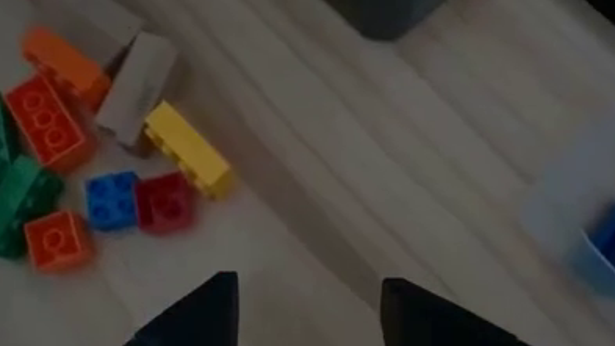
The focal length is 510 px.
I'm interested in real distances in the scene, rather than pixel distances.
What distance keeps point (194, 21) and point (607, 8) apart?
0.298m

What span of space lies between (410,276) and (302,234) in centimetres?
7.5

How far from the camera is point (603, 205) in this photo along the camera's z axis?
1.130 ft

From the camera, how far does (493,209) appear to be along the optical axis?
1.125ft

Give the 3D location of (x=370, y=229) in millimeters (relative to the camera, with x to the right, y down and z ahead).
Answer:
(41, 38, 337)

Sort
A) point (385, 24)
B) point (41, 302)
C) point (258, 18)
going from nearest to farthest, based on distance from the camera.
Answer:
point (41, 302), point (385, 24), point (258, 18)

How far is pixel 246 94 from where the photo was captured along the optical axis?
366 mm

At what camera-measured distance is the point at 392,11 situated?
34.0 centimetres

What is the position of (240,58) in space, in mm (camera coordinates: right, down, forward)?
(-50, -83, 374)

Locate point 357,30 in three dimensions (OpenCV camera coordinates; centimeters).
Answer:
(3.5, -10.3, 38.0)

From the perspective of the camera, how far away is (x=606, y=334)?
0.319m

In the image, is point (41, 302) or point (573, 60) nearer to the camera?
point (41, 302)

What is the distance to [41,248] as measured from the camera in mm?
310

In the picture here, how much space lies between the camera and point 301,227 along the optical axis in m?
0.337

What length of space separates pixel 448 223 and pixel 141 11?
0.273 m

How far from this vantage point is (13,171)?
31.1cm

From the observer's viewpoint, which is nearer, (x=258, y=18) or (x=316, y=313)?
(x=316, y=313)

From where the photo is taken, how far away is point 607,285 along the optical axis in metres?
0.298

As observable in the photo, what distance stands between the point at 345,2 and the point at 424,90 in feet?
0.273

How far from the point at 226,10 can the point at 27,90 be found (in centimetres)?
15.5

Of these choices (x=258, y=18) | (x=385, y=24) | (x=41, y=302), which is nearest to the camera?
(x=41, y=302)

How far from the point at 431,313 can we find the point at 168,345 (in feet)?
0.139

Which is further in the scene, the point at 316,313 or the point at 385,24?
the point at 385,24
